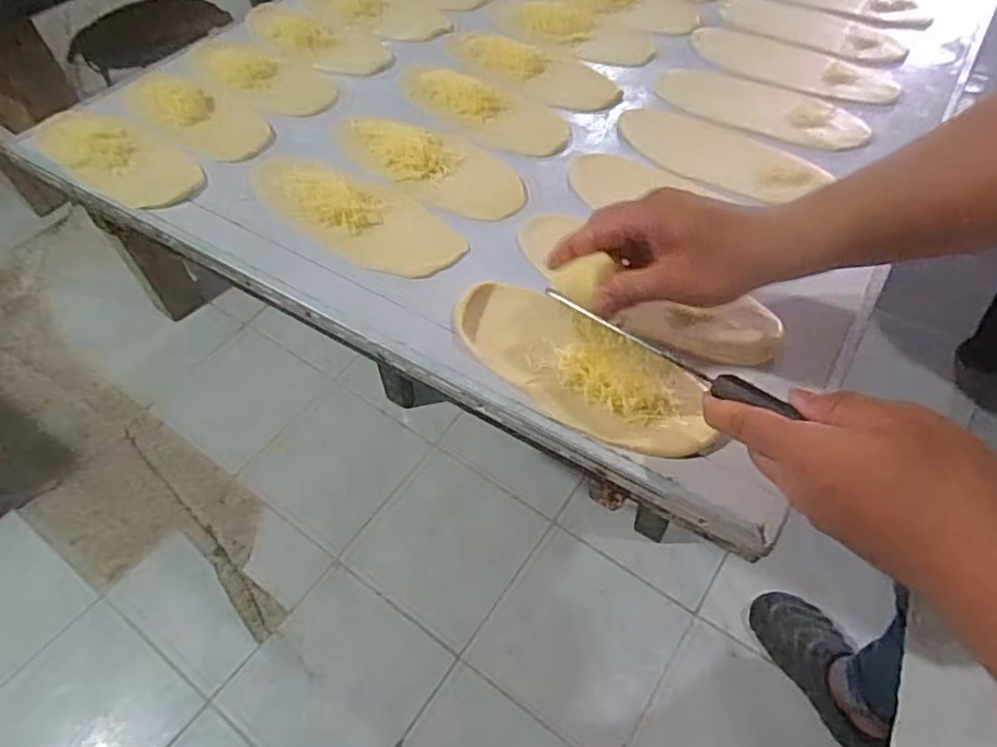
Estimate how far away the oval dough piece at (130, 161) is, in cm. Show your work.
Endpoints: (44, 122), (193, 196)
Actual span ~ 16.1 cm
Apparent span = sqrt((193 - 44)**2 + (196 - 122)**2) = 166 px
Focal length ~ 630 px
Distance from the camera = focal length * actual span / apparent span = 630 * 16.1 / 166 = 61.1 cm
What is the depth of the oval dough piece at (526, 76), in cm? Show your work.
Endpoints: (450, 43), (620, 101)
Actual span ~ 20.2 cm
Apparent span = sqrt((620 - 450)**2 + (101 - 43)**2) = 180 px
Distance from the camera = focal length * actual span / apparent span = 630 * 20.2 / 180 = 70.7 cm
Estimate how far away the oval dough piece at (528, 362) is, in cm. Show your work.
Endpoints: (457, 304), (718, 450)
Actual span ~ 21.5 cm
Apparent span = sqrt((718 - 457)**2 + (450 - 304)**2) = 299 px
Distance from the camera = focal length * actual span / apparent span = 630 * 21.5 / 299 = 45.3 cm
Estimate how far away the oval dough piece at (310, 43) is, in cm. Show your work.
Endpoints: (248, 15), (388, 67)
Actual span ~ 18.0 cm
Apparent span = sqrt((388 - 248)**2 + (67 - 15)**2) = 149 px
Distance from the camera = focal length * actual span / apparent span = 630 * 18.0 / 149 = 76.1 cm
